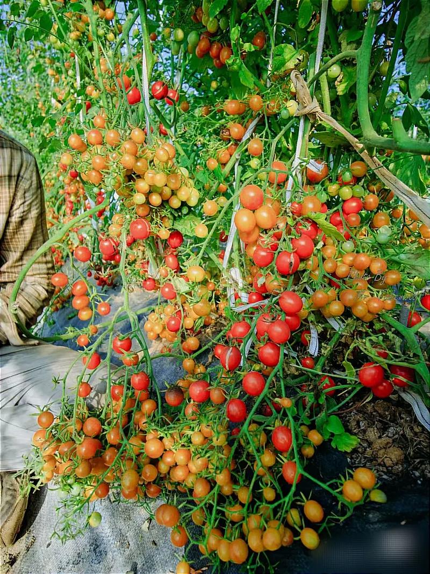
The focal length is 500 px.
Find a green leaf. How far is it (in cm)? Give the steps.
Position in the image: (326, 226)
Endpoints: (308, 213), (344, 240)
Size in pixels = √((344 - 308)² + (240 - 213)²) = 45 px
Physical size ≈ 6.1 cm
Distance = focal length · physical size / size in pixels = 500 · 6.1 / 45 = 67.8 cm
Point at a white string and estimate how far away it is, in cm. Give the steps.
Position in the image: (145, 86)
Endpoints: (140, 22), (148, 140)
Size in pixels = √((148 - 140)² + (140 - 22)²) = 118 px
Physical size ≈ 19.8 cm
Distance = focal length · physical size / size in pixels = 500 · 19.8 / 118 = 83.9 cm
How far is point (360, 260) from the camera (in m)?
0.670
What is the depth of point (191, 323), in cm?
90.2
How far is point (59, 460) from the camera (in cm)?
75.2
